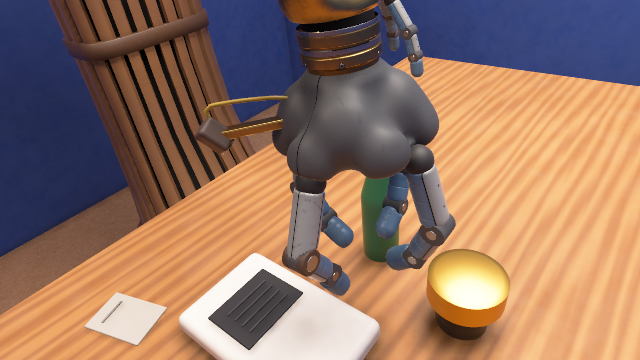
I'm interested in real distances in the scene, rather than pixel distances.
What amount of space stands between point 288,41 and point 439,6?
110.4 centimetres

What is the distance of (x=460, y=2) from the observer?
6.164 ft

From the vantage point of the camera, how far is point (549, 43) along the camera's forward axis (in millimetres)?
1732

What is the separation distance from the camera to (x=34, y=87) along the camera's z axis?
165.8 centimetres

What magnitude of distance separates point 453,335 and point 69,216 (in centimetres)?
202.1

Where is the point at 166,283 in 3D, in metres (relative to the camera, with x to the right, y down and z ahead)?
(-0.206, 0.139, 0.535)

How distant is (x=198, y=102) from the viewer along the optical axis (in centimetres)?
118.3

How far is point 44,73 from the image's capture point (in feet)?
5.48

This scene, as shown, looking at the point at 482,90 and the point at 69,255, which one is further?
the point at 69,255

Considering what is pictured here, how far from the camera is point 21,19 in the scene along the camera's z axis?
155.7cm

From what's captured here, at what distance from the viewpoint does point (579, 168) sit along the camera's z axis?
652 mm

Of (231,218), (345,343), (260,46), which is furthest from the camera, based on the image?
(260,46)

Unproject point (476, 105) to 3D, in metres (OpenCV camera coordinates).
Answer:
(0.343, -0.163, 0.871)

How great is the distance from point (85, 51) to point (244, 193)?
613mm

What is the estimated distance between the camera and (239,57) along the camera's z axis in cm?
243.2

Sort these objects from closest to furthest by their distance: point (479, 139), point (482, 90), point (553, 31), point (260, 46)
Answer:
point (479, 139), point (482, 90), point (553, 31), point (260, 46)

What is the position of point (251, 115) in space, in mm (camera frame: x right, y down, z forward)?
(-457, -430, 2653)

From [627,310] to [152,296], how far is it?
0.56 metres

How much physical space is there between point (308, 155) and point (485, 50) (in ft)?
6.33

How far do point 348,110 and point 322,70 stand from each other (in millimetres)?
34

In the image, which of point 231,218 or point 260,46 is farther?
point 260,46

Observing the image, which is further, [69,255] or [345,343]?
[69,255]

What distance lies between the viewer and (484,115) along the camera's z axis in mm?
830
